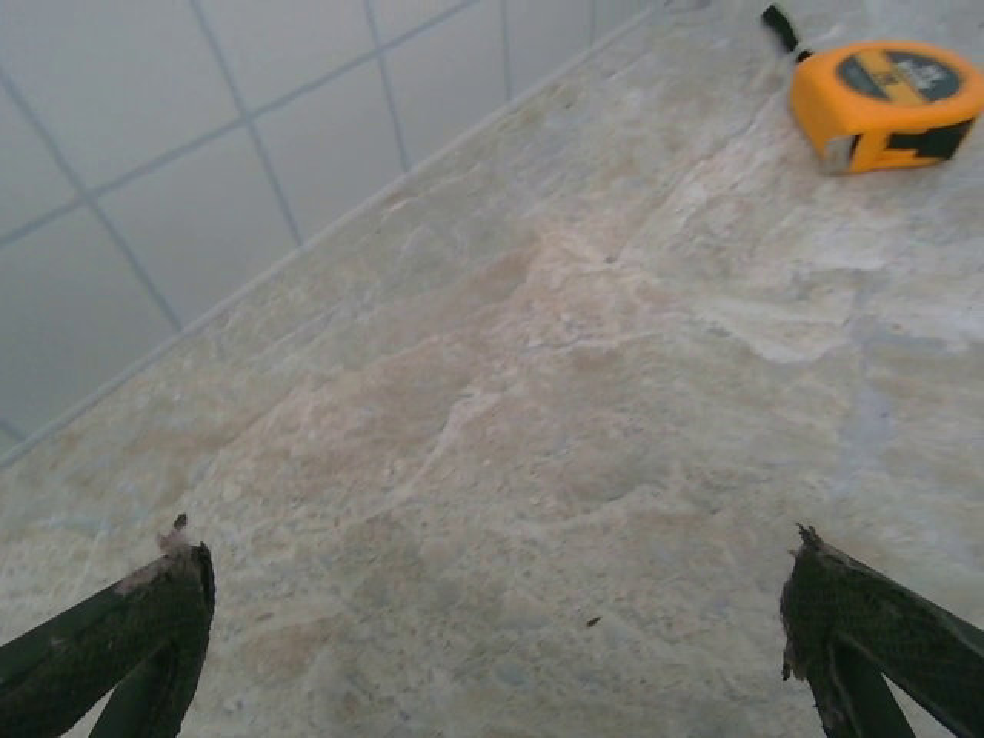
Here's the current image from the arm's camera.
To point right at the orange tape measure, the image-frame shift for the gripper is up.
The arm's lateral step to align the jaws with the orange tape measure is 0.133 m to the right.
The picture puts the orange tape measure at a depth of 0.208 m.
